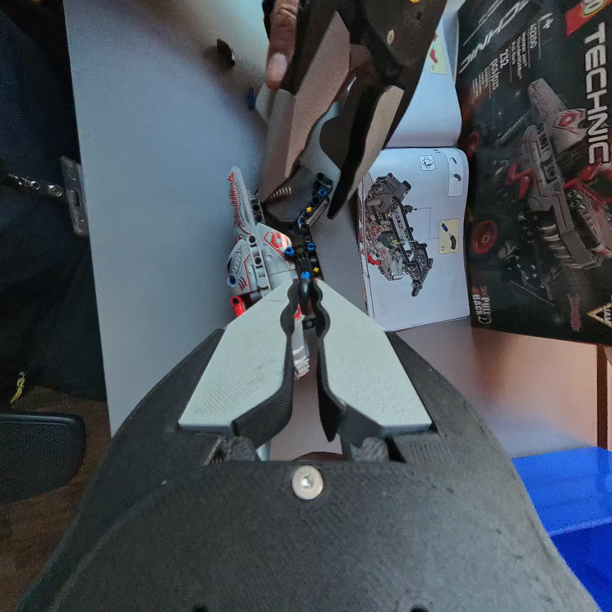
Tell me the distance from the viewpoint to pixel column 56, row 253. No need to be exact. -> Roughly 0.25 m
For this image, determine the depth of pixel column 246, row 210. No need to be exact. -> Roughly 0.18 m
the depth at pixel column 557, row 260? No need to be exact. -> Roughly 0.21 m
In the actual world, pixel column 56, row 253 is how far from pixel column 557, row 260? No need to be exact. -> Roughly 0.45 m
